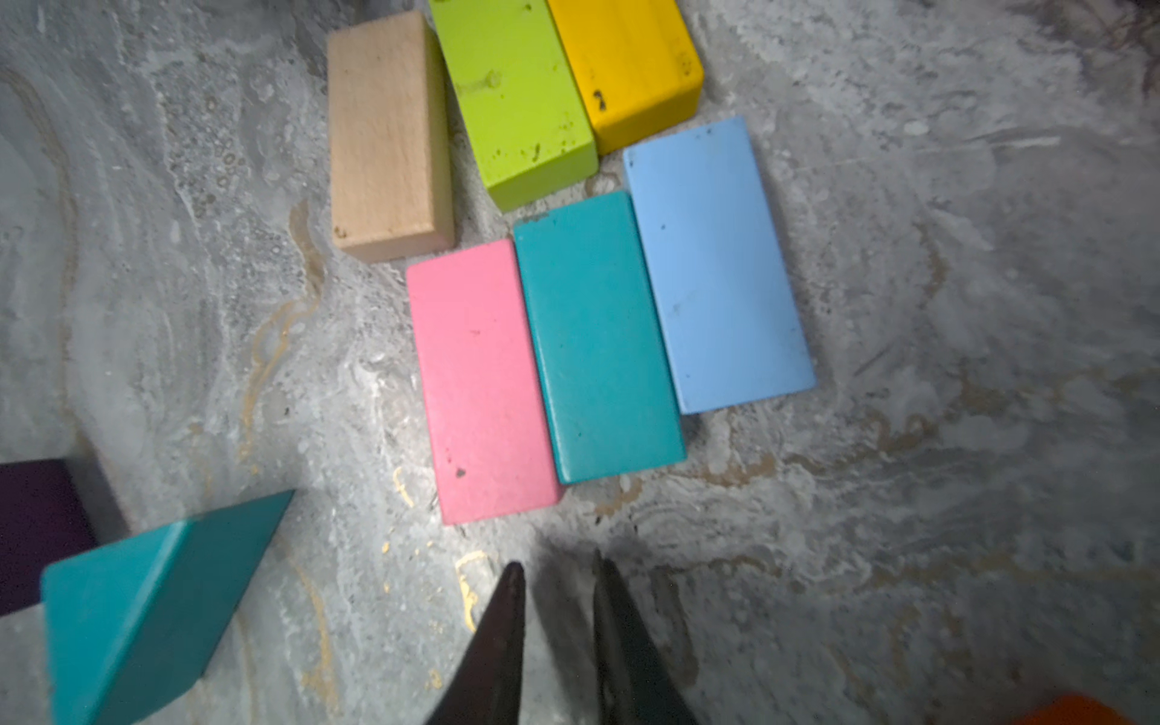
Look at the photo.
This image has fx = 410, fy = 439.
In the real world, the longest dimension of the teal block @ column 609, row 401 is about 60 millimeters.
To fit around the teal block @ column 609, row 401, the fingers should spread 29 millimeters.
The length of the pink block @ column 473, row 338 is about 59 millimeters.
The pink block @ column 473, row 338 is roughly 28 millimeters across.
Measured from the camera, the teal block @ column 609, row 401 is 92 millimeters away.
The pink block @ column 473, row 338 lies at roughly 98 millimeters from the camera.
